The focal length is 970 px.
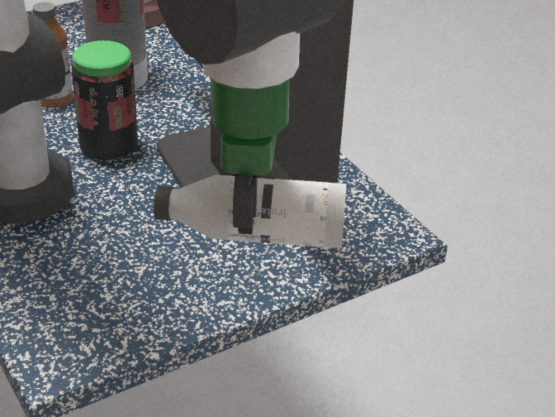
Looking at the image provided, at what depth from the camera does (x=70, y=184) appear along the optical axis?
47.92 inches

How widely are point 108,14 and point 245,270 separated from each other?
46.6 cm

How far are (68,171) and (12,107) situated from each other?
131 millimetres

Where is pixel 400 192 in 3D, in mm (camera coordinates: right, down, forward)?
(317, -41, 2489)

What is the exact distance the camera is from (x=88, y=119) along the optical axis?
1.261 meters

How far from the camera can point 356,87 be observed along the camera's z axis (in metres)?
2.912

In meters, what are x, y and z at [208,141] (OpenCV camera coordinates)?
(-0.095, -0.091, 1.329)

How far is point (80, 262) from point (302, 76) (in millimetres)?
345

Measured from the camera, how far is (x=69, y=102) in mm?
1415

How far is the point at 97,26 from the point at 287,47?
0.729 metres

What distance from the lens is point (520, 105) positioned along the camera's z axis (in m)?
2.862

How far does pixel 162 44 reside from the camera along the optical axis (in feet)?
5.157

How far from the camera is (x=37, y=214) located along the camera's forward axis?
1.182 metres

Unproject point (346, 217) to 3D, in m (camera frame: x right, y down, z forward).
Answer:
(0.087, 0.011, 1.221)

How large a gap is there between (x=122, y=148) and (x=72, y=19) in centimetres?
43.6

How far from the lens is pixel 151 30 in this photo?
1.610 meters

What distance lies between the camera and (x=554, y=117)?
9.238ft

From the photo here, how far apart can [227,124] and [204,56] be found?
72mm
